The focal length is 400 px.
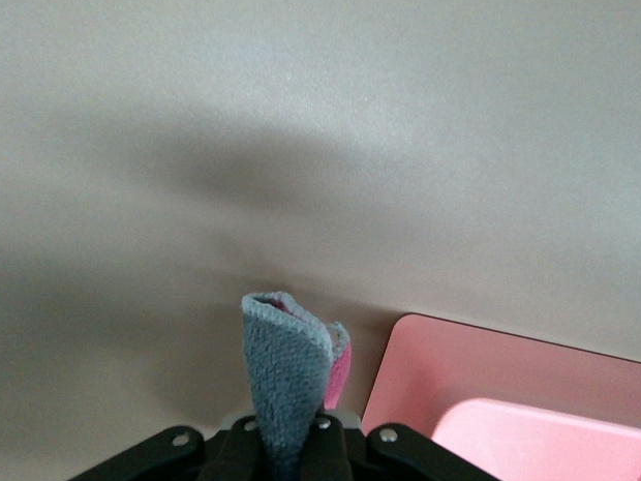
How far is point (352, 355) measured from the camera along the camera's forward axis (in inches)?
10.01

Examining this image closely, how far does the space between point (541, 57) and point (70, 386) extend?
13.19 inches

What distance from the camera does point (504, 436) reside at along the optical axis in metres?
0.254

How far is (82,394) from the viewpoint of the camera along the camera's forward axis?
248mm

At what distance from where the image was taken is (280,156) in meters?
0.219

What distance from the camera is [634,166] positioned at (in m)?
0.234

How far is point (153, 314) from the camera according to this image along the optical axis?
9.37 inches

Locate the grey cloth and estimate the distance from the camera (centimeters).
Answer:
[284, 372], 11.1 centimeters

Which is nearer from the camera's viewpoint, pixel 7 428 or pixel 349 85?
pixel 349 85

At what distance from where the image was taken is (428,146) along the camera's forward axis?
0.223m

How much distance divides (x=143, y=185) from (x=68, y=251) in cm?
5.8

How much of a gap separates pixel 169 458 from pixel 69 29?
8.05 inches

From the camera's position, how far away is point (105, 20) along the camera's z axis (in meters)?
0.197

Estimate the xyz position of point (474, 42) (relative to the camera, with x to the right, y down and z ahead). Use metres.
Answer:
(0.081, -0.105, 0.211)

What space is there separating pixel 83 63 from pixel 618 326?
35.6 cm

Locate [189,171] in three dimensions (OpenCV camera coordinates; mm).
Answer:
(-71, -38, 218)

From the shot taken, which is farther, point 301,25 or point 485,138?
point 485,138

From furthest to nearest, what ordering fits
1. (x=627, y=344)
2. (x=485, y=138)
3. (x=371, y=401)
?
1. (x=627, y=344)
2. (x=371, y=401)
3. (x=485, y=138)
